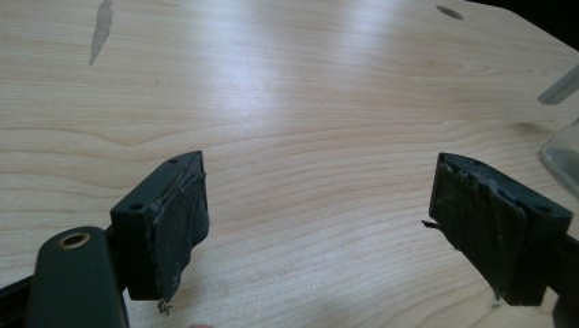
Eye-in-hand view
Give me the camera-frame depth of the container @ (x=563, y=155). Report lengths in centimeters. about 22.6 cm
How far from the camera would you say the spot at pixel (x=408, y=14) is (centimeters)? about 40.5 cm
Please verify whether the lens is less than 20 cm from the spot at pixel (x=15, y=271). yep
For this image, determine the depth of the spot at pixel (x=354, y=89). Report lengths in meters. about 0.227 m
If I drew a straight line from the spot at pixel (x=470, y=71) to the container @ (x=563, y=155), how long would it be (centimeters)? about 13.5 cm
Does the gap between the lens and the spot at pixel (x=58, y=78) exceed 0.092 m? yep
